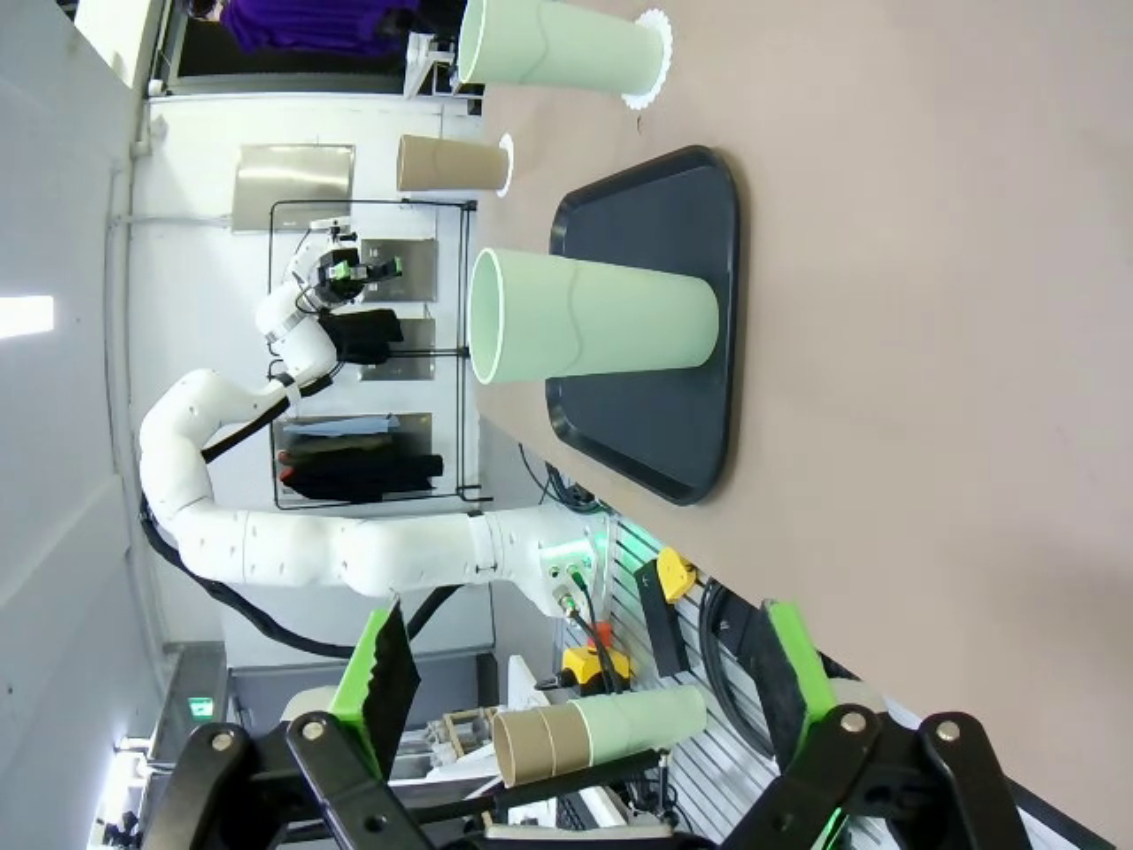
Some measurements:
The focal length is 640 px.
Width-wise, the mint cup at (549, 317) comes in at 7.0 centimeters.
The black tray at (666, 213) and the mint cup at (549, 317) are 17.6 centimeters apart.
The maximum extent of the mint cup at (549, 317) is roughly 17.1 centimeters.
Between the black tray at (666, 213) and the tan cup at (431, 163), the one closer to the camera is the black tray.
From the viewpoint of this photo, the mint cup at (549, 317) is 37.4 centimeters away.
